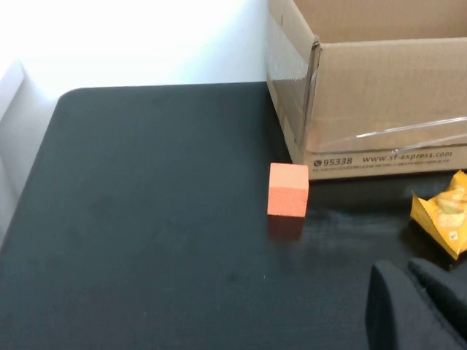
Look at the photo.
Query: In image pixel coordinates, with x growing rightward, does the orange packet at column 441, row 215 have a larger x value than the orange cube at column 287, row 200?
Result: yes
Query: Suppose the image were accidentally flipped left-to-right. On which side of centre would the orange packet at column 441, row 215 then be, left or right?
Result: left
